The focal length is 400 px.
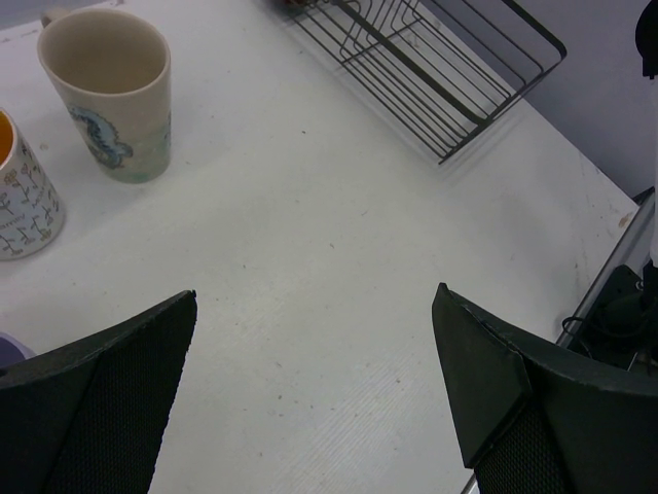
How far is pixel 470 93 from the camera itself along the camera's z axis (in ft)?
2.06

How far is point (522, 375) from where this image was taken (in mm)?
81

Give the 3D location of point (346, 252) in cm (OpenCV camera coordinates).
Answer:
(1.3, 0.3, 45.6)

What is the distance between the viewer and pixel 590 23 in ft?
1.93

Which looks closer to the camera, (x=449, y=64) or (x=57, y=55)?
(x=57, y=55)

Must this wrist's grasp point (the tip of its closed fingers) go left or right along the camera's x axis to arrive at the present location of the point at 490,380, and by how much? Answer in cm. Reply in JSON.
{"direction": "right", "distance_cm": 4.5}

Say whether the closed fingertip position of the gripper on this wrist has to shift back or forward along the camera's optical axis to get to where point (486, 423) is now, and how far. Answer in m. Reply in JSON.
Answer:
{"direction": "back", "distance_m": 0.052}

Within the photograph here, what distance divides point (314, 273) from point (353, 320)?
6.6cm

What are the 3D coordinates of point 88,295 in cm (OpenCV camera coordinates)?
(-22.6, 4.2, 36.3)

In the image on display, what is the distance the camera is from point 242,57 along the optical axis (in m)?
0.53

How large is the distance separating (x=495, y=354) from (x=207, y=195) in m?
0.39

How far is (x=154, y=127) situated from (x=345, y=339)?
271 millimetres

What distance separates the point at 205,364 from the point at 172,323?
0.868ft

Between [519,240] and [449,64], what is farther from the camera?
[449,64]

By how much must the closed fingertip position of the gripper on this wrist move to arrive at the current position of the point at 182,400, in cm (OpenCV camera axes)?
(-12.7, 10.9, 20.4)

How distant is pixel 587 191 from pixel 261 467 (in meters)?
0.60

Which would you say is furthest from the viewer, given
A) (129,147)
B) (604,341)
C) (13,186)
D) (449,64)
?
(449,64)

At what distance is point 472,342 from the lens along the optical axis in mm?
108

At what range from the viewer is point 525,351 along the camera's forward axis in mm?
86

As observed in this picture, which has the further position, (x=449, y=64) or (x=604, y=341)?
(x=449, y=64)

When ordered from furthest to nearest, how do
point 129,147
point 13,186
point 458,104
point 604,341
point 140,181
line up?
1. point 604,341
2. point 458,104
3. point 140,181
4. point 129,147
5. point 13,186

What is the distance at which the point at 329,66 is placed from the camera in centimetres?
56.4

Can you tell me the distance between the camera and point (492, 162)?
0.58 metres

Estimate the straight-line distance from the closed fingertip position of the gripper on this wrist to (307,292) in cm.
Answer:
27.8

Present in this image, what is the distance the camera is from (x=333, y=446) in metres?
0.37

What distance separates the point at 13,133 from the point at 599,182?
0.75 metres

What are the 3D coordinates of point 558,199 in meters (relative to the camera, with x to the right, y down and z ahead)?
(0.333, -0.076, 0.593)
